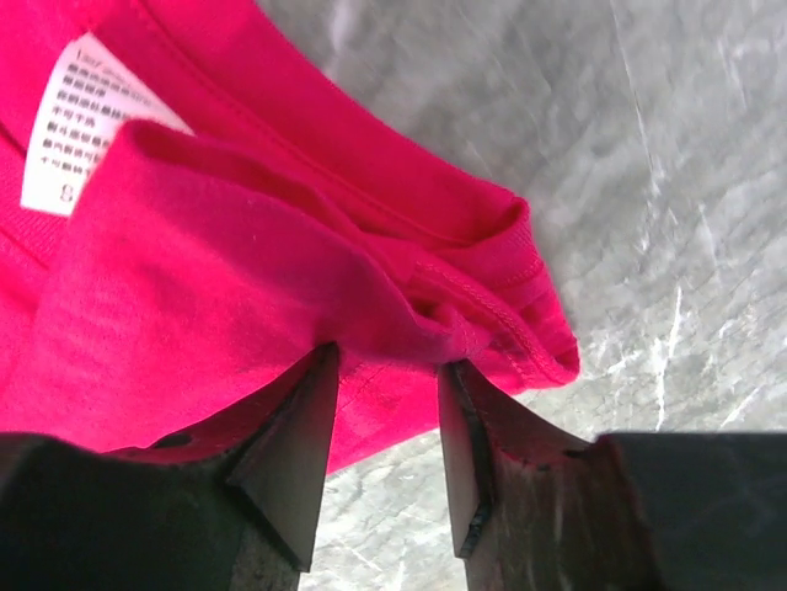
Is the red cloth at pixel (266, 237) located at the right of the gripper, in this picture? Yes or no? No
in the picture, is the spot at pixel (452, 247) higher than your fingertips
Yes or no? Yes
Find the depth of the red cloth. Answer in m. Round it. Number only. 0.12
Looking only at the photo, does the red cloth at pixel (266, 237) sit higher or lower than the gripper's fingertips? Higher
